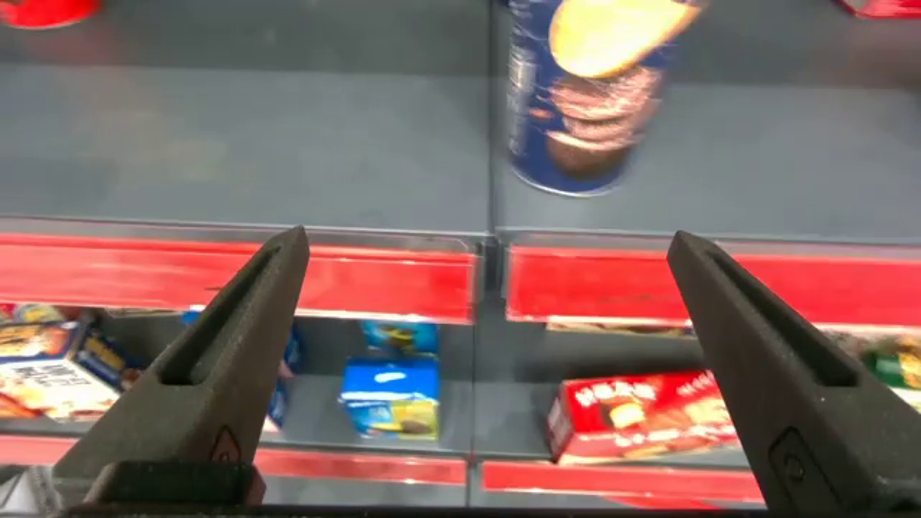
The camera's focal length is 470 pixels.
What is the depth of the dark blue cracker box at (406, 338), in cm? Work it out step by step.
Physical size: about 8.8 cm
Edge pixels: (366, 336), (437, 340)
Size in pixels = sqrt((437 - 366)^2 + (340 - 336)^2) = 71 px
Distance = focal length * physical size / size in pixels = 470 * 8.8 / 71 = 58.3 cm
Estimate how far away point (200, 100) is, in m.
0.306
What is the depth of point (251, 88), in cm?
31.3
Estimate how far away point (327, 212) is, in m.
0.249
